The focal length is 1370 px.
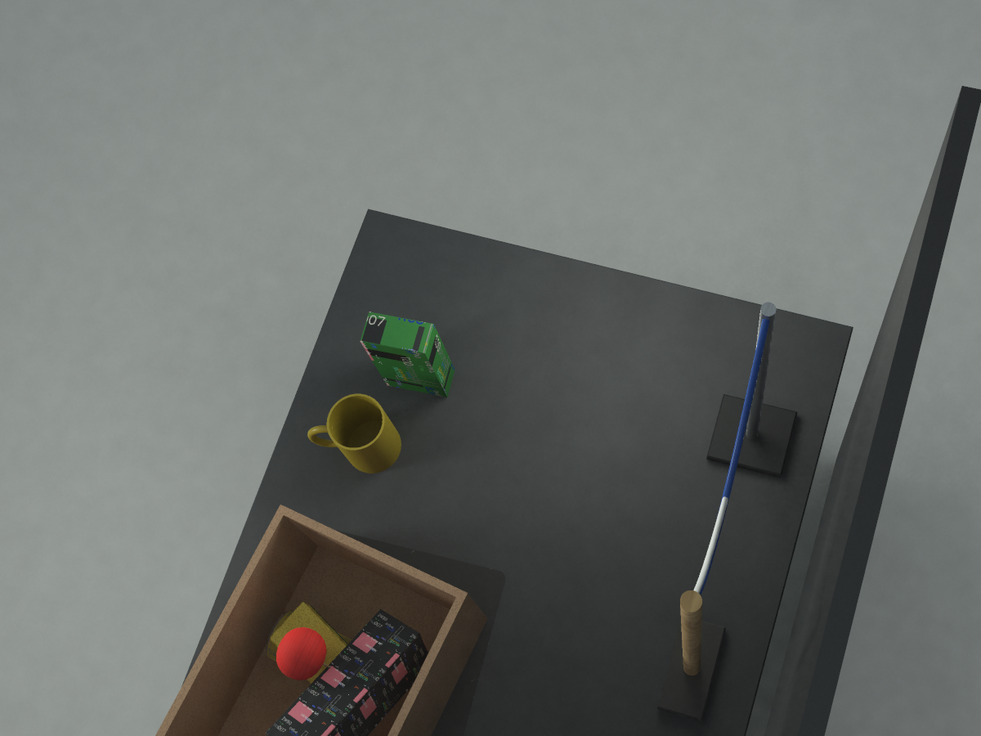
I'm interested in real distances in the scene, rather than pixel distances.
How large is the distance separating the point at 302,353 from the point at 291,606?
35.25 inches

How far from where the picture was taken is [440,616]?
1775mm

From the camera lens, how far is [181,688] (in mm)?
1618

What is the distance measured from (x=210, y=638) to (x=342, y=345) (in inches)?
18.86

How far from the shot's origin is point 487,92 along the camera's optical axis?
277.4 cm

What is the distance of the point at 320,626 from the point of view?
168.9 cm

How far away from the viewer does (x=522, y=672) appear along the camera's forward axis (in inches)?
68.48

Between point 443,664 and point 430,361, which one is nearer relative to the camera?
point 443,664

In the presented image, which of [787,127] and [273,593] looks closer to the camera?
[273,593]

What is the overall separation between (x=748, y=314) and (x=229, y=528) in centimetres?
112.4

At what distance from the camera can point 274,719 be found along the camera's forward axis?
1758 millimetres

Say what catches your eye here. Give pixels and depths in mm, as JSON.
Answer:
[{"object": "box", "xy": [408, 354], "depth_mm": 1747}]

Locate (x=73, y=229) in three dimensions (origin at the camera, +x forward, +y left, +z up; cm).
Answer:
(279.7, 85.1, 28.3)

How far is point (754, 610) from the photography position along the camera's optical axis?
172.6cm

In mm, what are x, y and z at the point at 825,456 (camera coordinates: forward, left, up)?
(2419, -590, -156)

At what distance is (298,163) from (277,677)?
4.247ft

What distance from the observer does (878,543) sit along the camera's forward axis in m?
2.354

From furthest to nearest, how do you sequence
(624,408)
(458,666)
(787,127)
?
(787,127) > (624,408) > (458,666)
